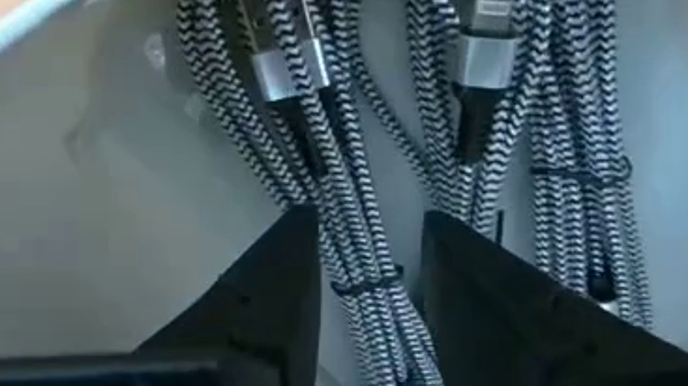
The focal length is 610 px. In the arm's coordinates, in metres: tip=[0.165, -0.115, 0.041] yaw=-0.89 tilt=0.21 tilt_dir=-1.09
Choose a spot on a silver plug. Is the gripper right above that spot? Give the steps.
Silver plug: pixel (276, 74)
Where the gripper would land: (348, 177)
Gap right in the image: about -0.015 m
Gap up in the image: about 0.023 m
Image right, in the arm's axes = (cos(yaw), sin(yaw)) = (cos(-0.89), sin(-0.89)) = (0.629, -0.777)
Image up, in the arm's axes = (-sin(yaw), cos(yaw)) = (0.777, 0.629)
Move = gap right * image right + gap up * image up = -0.015 * (0.629, -0.777) + 0.023 * (0.777, 0.629) = (0.008, 0.026) m
New position = tip + move = (0.165, -0.115) + (0.008, 0.026) = (0.173, -0.089) m
Length of the move = sqrt(0.008^2 + 0.026^2) = 0.027 m
Lined up (within 0.02 m)? 0.027 >= 0.02, so no
